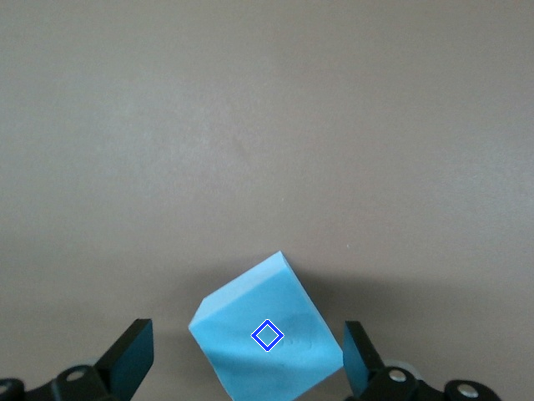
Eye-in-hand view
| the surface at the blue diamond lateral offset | Right by 0.9 centimetres. |
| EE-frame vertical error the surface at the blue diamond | Down by 0.1 centimetres. |
